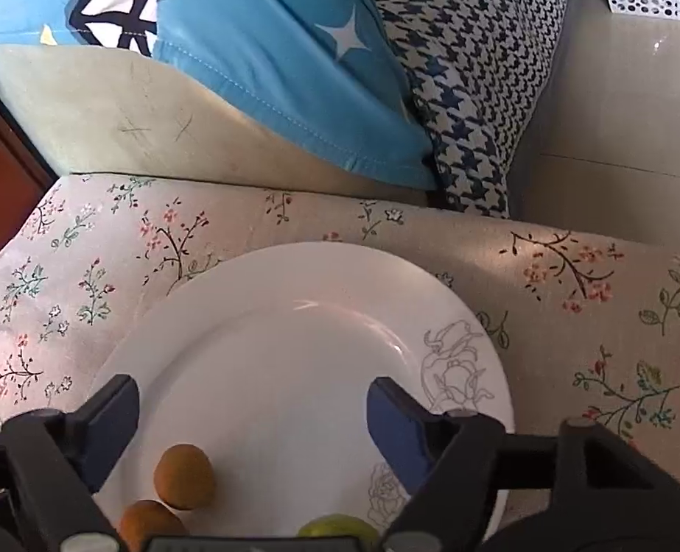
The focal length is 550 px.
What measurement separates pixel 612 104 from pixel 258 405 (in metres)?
0.804

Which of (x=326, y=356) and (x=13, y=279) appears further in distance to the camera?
(x=13, y=279)

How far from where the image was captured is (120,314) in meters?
0.305

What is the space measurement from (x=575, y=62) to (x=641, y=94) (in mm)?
143

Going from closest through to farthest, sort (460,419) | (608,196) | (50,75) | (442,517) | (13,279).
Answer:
(442,517) → (460,419) → (50,75) → (13,279) → (608,196)

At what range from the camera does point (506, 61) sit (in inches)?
18.80

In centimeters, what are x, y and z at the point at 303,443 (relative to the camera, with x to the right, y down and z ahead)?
(-1.4, 7.0, 22.3)

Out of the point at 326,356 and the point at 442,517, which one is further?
the point at 326,356

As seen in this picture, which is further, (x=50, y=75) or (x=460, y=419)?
(x=50, y=75)

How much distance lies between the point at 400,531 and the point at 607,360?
6.84 inches

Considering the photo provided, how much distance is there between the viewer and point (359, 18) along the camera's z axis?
0.789ft

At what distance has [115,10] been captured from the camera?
0.808ft

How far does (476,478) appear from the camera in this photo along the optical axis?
0.076 m

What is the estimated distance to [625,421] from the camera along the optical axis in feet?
0.623

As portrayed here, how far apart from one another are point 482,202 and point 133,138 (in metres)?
0.241

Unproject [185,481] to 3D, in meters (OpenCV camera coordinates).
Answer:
(-0.061, 0.085, 0.207)

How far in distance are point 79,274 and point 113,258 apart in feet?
0.094

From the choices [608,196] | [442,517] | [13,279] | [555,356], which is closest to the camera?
[442,517]

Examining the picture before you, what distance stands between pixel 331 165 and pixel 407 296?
0.293ft

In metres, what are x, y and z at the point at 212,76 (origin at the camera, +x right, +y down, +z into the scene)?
(-0.061, -0.099, 0.253)

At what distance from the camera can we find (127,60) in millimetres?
279

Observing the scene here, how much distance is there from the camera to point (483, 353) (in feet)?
0.687

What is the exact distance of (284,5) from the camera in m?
0.215
